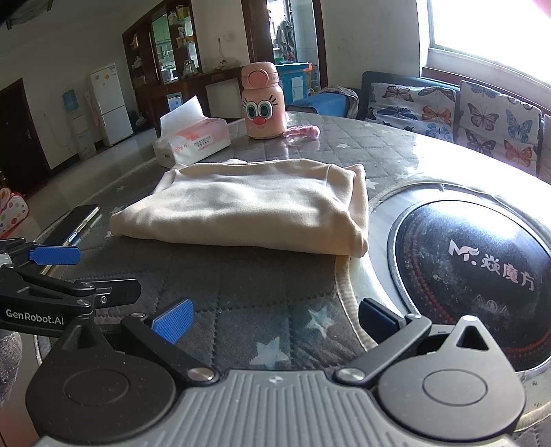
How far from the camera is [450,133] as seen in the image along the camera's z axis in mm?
1236

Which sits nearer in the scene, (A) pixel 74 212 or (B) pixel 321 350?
(B) pixel 321 350

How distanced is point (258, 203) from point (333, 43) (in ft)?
7.092

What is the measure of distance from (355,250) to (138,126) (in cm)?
524.5

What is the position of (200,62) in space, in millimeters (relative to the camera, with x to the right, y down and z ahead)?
(-961, -2221, 2594)

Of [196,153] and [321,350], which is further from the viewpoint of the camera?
[196,153]

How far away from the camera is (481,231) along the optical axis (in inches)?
8.67

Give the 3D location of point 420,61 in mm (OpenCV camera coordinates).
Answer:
(1078, -1300, 1324)

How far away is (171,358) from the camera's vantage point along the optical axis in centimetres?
6.2

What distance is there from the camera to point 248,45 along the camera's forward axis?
2.096 metres

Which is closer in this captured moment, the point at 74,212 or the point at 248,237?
the point at 248,237

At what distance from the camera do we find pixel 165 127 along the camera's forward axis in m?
0.376

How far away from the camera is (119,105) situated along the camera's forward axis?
11.321 ft

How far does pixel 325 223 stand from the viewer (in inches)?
7.82

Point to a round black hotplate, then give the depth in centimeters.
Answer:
[475, 268], 18.6 centimeters

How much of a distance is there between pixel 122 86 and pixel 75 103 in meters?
0.992

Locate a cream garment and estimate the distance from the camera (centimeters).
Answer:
(252, 203), 23.8 centimeters

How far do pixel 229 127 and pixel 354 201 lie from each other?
17.37 inches

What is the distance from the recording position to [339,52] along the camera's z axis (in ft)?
5.442
